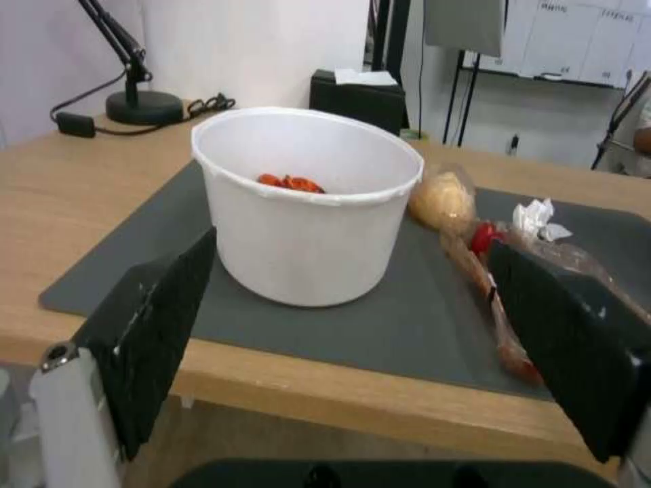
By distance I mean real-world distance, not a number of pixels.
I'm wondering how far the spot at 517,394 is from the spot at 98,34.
1075 mm.

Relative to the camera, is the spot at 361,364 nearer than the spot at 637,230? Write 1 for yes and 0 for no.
1

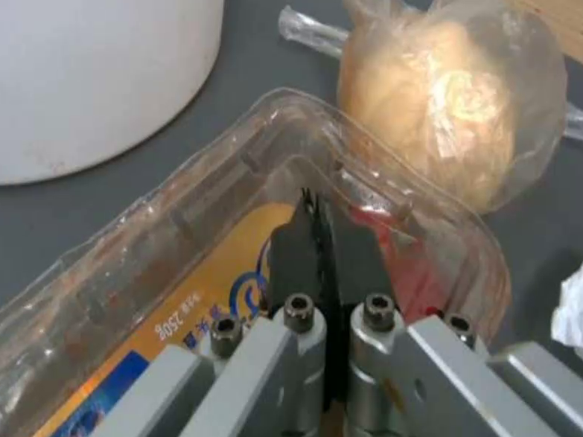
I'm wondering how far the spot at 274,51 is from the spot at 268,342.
180 mm.

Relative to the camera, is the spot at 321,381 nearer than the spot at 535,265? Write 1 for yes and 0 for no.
1

